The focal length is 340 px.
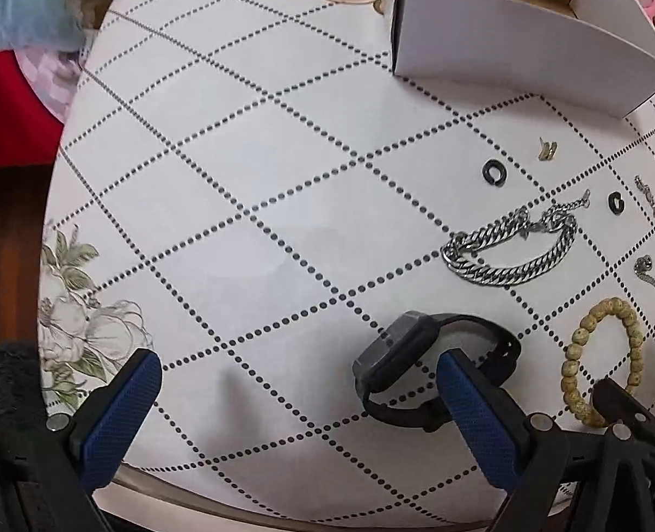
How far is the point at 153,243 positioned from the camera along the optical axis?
16.7cm

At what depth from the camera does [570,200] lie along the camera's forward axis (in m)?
0.15

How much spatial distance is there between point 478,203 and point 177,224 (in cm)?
15.9

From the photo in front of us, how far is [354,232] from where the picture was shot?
6.30 inches

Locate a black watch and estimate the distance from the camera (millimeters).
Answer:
(395,358), 127 millimeters

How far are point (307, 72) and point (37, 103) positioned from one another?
1.358 feet

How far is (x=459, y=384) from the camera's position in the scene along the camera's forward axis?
0.322ft

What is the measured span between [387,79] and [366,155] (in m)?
0.05

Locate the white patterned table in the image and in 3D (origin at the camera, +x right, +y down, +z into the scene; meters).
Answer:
[240, 211], at (-0.044, -0.028, 0.165)

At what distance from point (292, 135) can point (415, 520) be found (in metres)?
0.22

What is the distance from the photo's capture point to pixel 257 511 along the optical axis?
0.490 feet

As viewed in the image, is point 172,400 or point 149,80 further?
point 149,80

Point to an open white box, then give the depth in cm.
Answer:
(512, 31), 11.2 cm

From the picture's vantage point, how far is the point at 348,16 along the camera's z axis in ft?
0.57

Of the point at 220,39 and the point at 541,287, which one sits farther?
the point at 220,39

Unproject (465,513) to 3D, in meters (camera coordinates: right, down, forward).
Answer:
(0.083, 0.141, 0.141)

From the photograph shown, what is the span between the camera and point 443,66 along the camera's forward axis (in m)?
0.15

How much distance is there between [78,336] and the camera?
16.6 centimetres

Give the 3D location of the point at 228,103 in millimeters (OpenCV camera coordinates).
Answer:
(-56, -94, 172)
